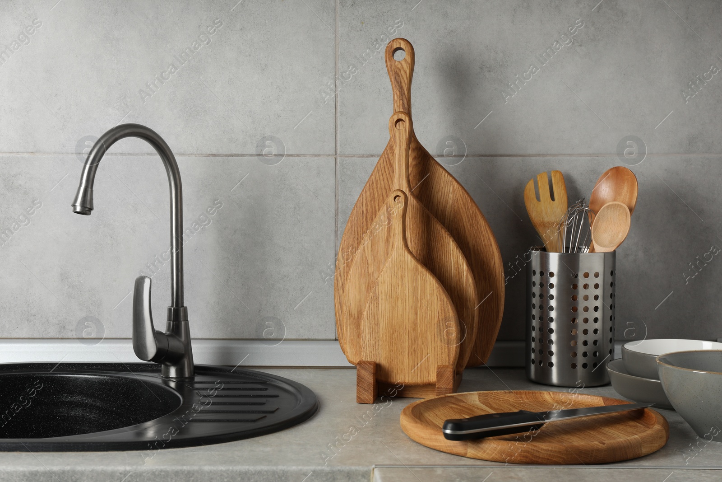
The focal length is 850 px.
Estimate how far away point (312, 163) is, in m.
1.25
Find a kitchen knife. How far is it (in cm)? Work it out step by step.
Location: (521, 420)
Endpoints: (443, 431), (651, 403)
Size in pixels = √((651 - 443)² + (431 - 403)²) = 210 px
Real size ≈ 21.9 cm
Distance = focal length × real size / size in pixels = 850 × 21.9 / 210 = 88.6 cm
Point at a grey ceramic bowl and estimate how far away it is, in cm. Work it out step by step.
Location: (637, 386)
Endpoints: (606, 368), (673, 409)
Size in pixels = √((673 - 606)² + (409 - 368)²) = 79 px
Real size ≈ 9.4 cm
Distance = focal length × real size / size in pixels = 850 × 9.4 / 79 = 101.1 cm
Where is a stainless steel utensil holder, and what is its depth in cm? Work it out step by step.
Location: (570, 317)
Endpoints: (566, 385), (572, 254)
Size in pixels = √((572 - 566)² + (385 - 254)²) = 131 px
Real size ≈ 17.5 cm
Distance = focal length × real size / size in pixels = 850 × 17.5 / 131 = 113.5 cm
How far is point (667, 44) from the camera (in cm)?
124.7
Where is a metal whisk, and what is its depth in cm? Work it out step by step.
Location: (576, 228)
Endpoints: (571, 252), (582, 198)
Size in pixels = √((582 - 571)² + (252 - 198)²) = 55 px
Real size ≈ 7.9 cm
Distance = focal length × real size / size in pixels = 850 × 7.9 / 55 = 122.1 cm
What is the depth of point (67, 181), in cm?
126.7
